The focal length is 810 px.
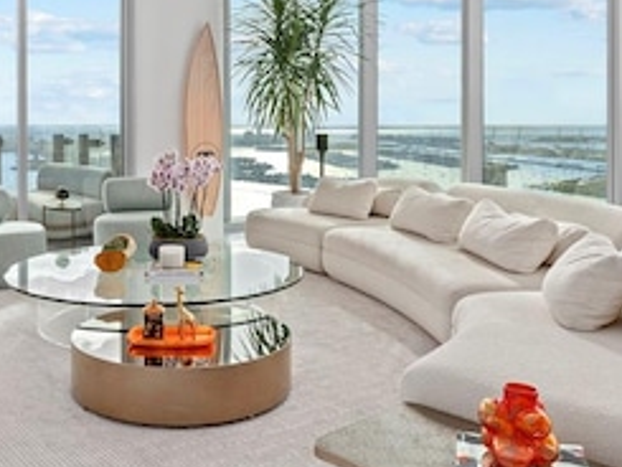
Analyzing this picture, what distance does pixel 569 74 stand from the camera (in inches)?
238

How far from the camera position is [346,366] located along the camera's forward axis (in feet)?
13.1

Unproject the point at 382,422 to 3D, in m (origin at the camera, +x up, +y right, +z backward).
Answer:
(-0.55, 0.20, -2.54)

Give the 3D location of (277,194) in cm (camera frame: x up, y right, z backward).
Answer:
(36, -31, -710)

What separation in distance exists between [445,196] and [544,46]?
5.61 feet

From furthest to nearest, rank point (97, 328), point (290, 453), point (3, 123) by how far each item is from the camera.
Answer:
point (3, 123) → point (97, 328) → point (290, 453)

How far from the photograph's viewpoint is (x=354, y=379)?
3.82 meters

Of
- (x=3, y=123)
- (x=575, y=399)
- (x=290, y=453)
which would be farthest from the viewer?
(x=3, y=123)

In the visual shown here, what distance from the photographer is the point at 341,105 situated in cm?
776

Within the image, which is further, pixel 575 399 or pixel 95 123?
pixel 95 123

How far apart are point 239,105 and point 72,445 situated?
536 cm

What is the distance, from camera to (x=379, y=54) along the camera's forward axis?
25.2 ft

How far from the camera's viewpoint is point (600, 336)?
10.4 ft

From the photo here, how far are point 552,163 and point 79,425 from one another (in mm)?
4270

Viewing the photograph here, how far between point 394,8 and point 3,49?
3.54 m

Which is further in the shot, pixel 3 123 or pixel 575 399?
pixel 3 123

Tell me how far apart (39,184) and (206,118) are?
1.67m

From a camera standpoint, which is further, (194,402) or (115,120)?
(115,120)

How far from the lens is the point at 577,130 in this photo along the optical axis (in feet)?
19.9

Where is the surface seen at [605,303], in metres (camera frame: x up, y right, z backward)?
(-0.24, 1.06, -3.22)

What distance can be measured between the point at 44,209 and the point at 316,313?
311 centimetres

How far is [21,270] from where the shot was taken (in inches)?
160

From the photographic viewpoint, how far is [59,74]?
679 cm
